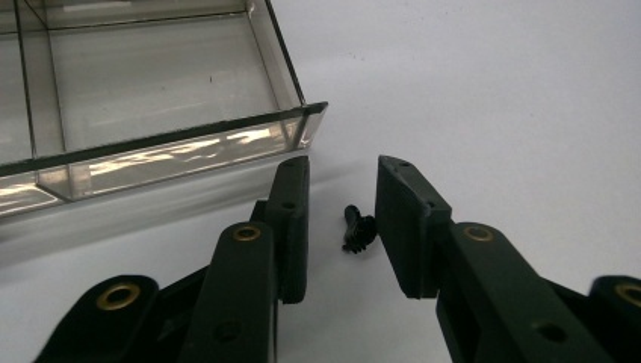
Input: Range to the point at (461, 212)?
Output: Approx. 126 mm
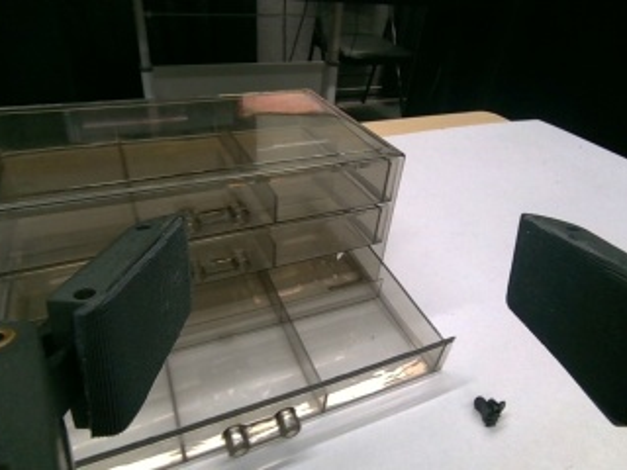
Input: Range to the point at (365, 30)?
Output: Approx. 2444 mm
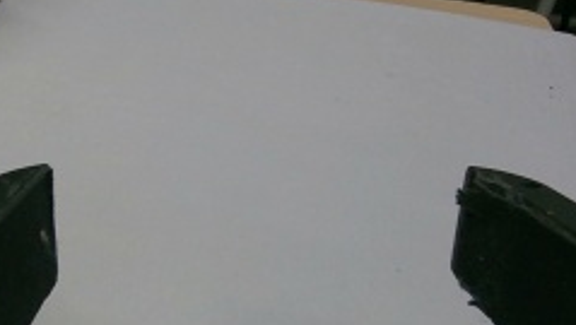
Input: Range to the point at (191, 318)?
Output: Approx. 194 mm
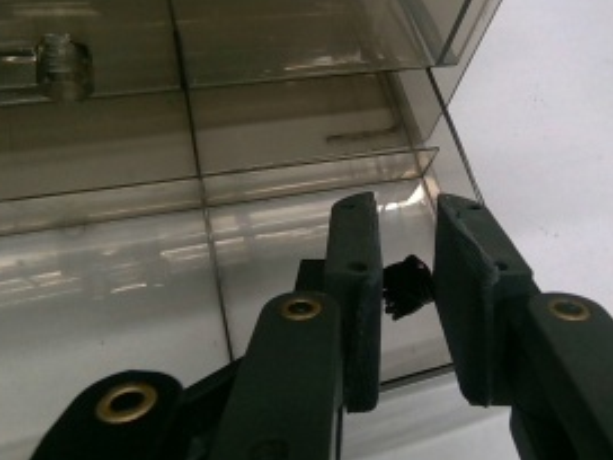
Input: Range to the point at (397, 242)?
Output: Approx. 155 mm
